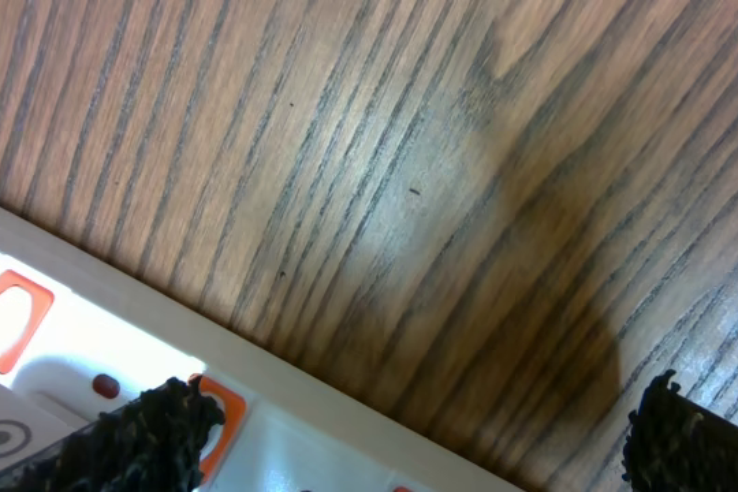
<question>To get the tool pointing straight at the orange-framed switch at x=19, y=280, which way do I go and by how much in cm?</question>
<answer>10.1 cm to the left, then 1.7 cm up</answer>
<question>how far ahead along the gripper direction is the orange-framed switch at x=19, y=280
In cm, please.</question>
<answer>Approx. 2.3 cm</answer>
